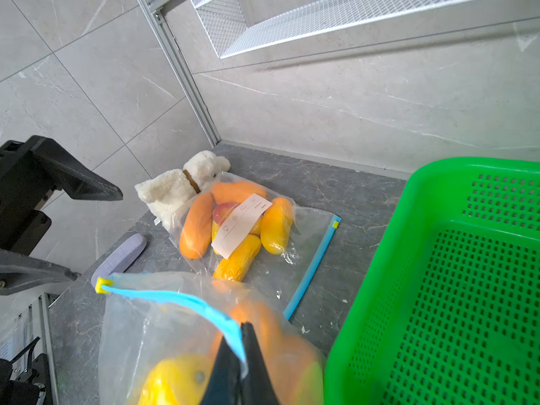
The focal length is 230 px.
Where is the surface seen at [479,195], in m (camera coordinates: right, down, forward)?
(0.283, -0.008, 0.347)

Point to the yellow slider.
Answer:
(101, 282)

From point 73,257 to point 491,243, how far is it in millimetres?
947

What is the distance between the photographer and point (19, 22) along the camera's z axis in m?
0.437

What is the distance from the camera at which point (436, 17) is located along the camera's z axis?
12.74 inches

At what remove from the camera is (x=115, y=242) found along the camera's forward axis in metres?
0.705

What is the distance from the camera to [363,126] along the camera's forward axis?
0.486 meters

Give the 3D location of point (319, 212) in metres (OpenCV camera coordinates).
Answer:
(0.094, 0.019, 0.466)

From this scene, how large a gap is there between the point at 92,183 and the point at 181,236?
12.80 inches

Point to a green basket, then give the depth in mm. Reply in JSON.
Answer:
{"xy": [456, 280], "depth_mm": 334}

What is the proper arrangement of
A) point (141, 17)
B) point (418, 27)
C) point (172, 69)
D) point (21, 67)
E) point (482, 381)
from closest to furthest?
1. point (482, 381)
2. point (418, 27)
3. point (21, 67)
4. point (141, 17)
5. point (172, 69)

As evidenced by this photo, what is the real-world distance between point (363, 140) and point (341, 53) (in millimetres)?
169

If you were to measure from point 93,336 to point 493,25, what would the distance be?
80.5 cm

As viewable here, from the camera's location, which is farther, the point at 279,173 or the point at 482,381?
the point at 279,173

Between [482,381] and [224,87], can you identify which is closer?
[482,381]

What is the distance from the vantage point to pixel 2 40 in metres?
0.425

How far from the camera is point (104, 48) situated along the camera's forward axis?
0.562m

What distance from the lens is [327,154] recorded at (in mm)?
594

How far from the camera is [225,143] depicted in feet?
2.710
